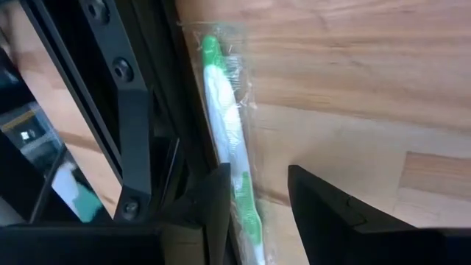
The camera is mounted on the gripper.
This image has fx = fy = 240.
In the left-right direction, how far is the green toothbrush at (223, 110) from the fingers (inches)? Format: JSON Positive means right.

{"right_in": -0.6}

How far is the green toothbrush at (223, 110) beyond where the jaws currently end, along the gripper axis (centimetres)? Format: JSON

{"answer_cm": 0.9}

